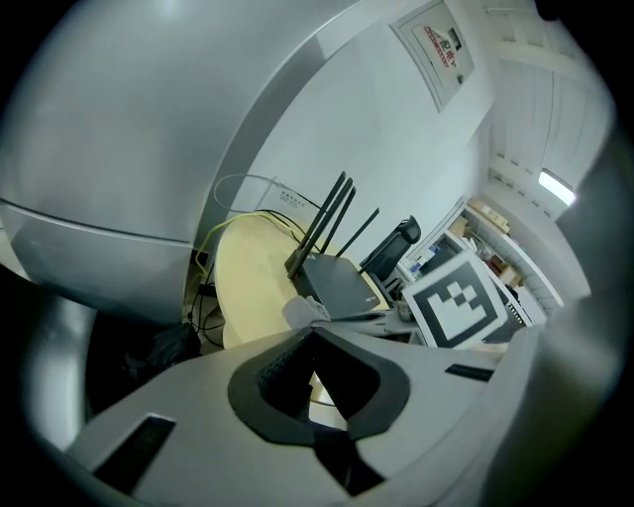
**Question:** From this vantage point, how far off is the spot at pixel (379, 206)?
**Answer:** Approximately 77.5 centimetres.

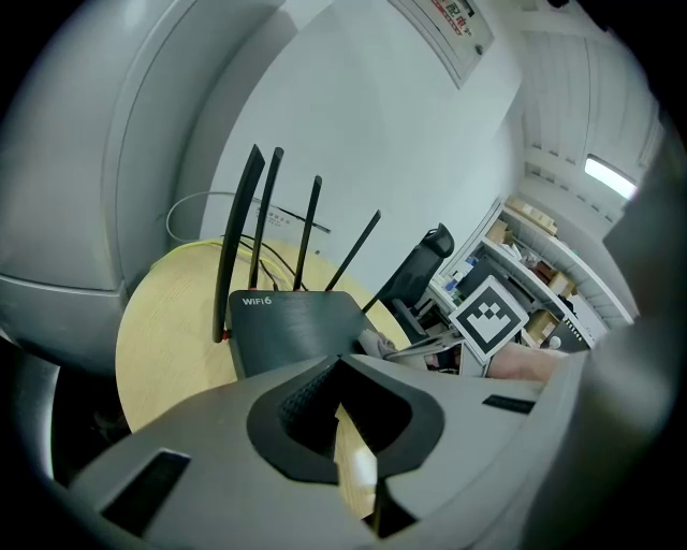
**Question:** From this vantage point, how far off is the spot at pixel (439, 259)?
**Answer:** Approximately 117.3 centimetres.

